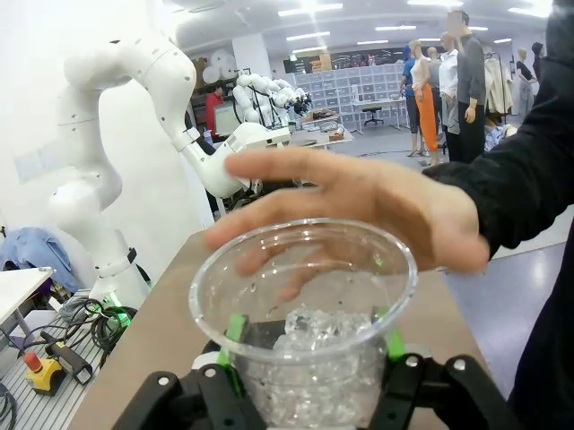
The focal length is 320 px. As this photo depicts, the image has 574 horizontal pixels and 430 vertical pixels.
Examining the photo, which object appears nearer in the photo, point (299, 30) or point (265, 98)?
point (265, 98)

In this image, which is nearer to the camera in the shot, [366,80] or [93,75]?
[93,75]

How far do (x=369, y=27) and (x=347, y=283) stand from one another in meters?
6.093

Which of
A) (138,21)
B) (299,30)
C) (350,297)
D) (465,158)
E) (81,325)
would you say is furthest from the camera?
(299,30)

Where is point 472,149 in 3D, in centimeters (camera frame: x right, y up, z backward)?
(174.5, 72.0, -262.2)

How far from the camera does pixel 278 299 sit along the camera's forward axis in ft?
0.501

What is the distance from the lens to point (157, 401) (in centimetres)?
8.6

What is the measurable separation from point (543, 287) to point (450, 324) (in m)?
1.682

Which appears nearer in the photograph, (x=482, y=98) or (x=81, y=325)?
(x=81, y=325)

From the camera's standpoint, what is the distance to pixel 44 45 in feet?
4.353

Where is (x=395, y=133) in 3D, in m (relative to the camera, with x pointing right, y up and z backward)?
(1.997, 1.680, -5.499)

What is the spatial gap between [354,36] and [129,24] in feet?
15.616

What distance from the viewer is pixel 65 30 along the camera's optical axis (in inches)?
51.32

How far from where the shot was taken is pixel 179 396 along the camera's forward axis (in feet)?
0.306

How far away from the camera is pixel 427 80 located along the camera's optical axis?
3359 millimetres

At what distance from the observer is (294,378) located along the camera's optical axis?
91mm

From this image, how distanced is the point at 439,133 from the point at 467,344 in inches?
162.52

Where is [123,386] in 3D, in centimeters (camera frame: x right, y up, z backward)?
(-25.6, -25.2, -41.2)

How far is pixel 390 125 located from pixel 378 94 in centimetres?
65.7

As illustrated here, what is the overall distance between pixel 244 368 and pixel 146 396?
0.112 feet

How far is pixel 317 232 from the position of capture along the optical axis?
0.151m

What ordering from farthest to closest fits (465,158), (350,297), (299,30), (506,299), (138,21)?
(299,30) > (465,158) > (506,299) > (138,21) > (350,297)

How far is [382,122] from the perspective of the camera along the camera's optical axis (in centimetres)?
566.9
